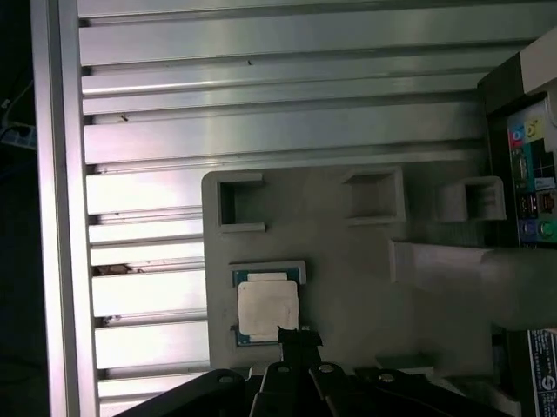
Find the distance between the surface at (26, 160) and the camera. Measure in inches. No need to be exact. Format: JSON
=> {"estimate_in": 42}
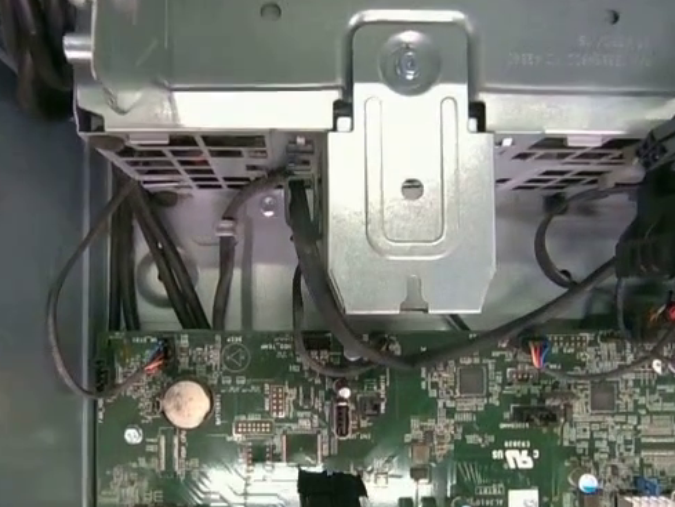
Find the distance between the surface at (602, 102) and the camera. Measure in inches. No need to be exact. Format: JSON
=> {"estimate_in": 7}
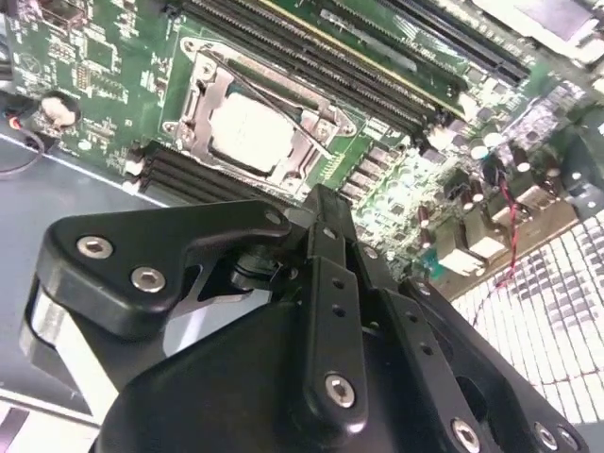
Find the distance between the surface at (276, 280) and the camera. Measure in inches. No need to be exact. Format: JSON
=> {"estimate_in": 5}
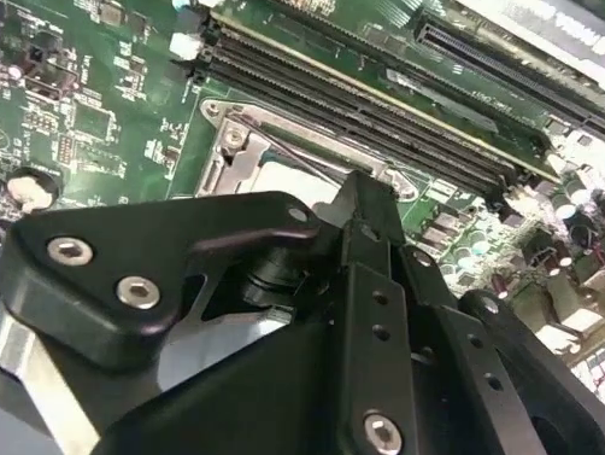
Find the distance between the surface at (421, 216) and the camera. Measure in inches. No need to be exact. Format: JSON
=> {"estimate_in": 9}
